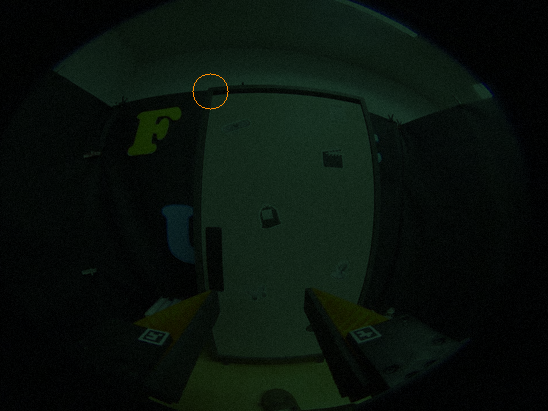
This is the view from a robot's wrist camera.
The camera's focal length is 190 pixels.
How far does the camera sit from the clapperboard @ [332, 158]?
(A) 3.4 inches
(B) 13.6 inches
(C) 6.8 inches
(B)
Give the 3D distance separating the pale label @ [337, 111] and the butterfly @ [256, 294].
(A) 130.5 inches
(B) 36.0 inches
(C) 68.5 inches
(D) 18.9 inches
(D)
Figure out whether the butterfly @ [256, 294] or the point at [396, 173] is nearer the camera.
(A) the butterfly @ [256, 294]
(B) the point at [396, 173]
(A)
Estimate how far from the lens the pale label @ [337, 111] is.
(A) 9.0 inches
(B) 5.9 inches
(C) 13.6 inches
(C)
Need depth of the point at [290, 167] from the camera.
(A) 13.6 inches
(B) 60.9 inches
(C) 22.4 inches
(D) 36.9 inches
(A)
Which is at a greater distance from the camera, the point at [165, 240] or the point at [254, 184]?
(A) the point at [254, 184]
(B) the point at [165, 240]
(B)
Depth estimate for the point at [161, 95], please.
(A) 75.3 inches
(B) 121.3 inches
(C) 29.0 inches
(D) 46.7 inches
(C)
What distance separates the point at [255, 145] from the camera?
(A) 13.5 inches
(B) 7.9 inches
(A)
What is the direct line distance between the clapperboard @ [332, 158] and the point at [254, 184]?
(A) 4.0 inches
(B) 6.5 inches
(B)
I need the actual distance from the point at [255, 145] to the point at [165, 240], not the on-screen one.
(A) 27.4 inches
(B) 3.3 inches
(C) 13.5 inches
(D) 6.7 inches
(A)
